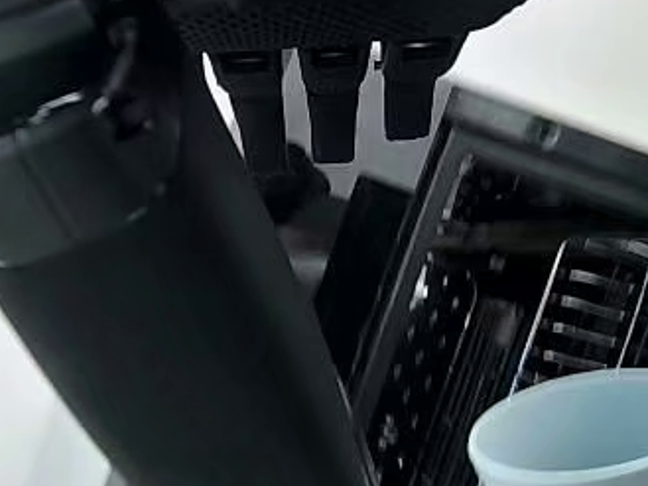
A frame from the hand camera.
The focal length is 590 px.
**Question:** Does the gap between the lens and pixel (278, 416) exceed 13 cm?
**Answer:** no

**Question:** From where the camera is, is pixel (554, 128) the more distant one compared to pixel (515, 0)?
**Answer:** yes

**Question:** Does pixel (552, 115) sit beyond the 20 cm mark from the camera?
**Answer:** yes

